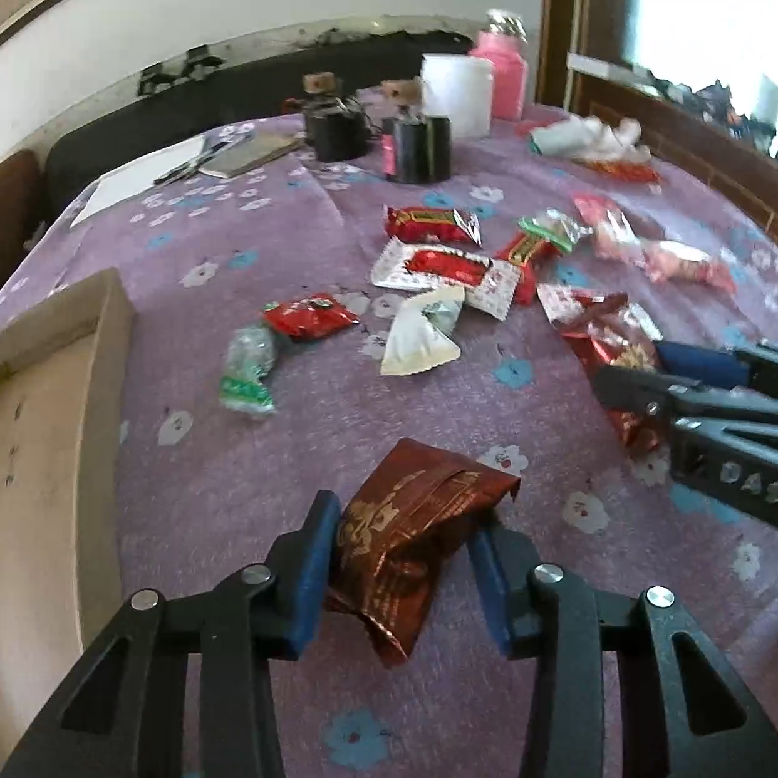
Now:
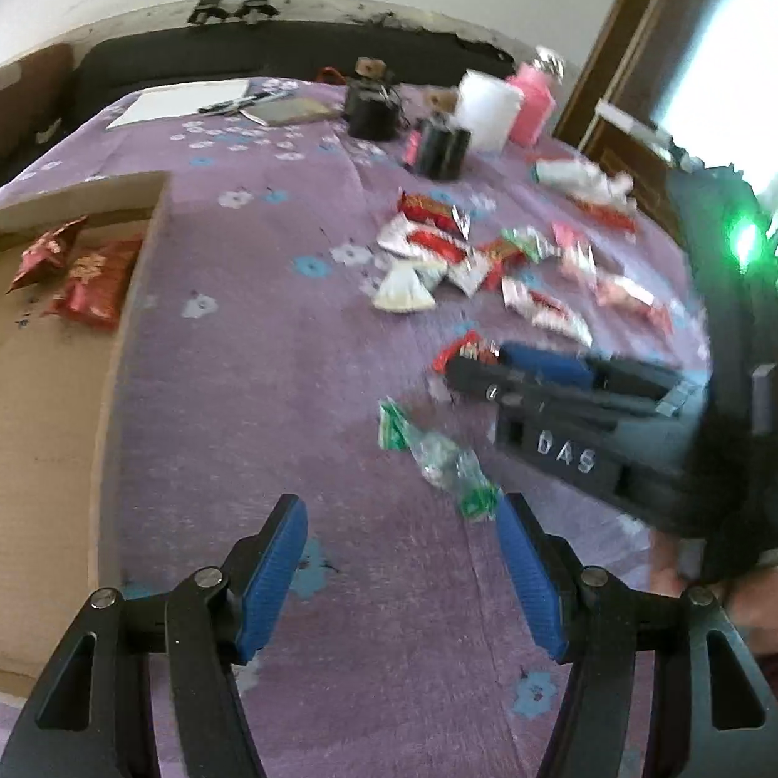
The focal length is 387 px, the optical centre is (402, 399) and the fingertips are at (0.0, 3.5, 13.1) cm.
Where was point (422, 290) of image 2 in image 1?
[438, 336]
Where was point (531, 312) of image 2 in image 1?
[582, 321]
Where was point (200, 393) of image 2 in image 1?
[192, 544]
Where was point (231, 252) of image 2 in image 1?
[202, 345]
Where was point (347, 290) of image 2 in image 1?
[347, 358]
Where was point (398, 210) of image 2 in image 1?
[389, 233]
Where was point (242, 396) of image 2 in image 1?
[241, 541]
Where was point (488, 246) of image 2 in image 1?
[509, 247]
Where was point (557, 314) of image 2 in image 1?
[613, 312]
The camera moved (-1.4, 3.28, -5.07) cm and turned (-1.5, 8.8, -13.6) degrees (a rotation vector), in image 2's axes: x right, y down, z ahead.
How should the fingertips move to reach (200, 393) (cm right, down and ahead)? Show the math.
Match in image 1: (192, 544)
Lens distortion: too large to triangulate
Estimated depth ≈ 16.1 cm
Right of the camera ≈ -9.3 cm
Down from the camera ≈ -0.3 cm
Offset = (right, down, depth) - fingertips = (-9.3, -0.3, 16.1) - (0.0, 3.5, 13.1) = (-9.3, -3.8, 3.0) cm
Would closing now pinch that exact spot? no
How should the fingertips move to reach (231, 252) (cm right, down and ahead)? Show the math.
Match in image 1: (202, 345)
Lens distortion: large, but it mostly cancels out here
Without the rotation = (202, 345) rotated by (1.5, -8.8, 13.6) degrees = (141, 271)
Shift in x = 141 - 231 = -90 px
Pixels from centre = 141 - 402 = -261 px
Depth = (focal length * move right - pixels from centre * move ahead) / shift = (387 * (-1.4) - (-261) * (-5.07)) / (-90) = (-541.8 - 1323.27) / (-90) = -1865.07 / (-90) = 20.7 cm
Right of the camera ≈ -10.4 cm
Down from the camera ≈ -9.0 cm
Offset = (right, down, depth) - fingertips = (-10.4, -9.0, 20.7) - (0.0, 3.5, 13.1) = (-10.4, -12.5, 7.6) cm
Would closing now pinch that exact spot? no
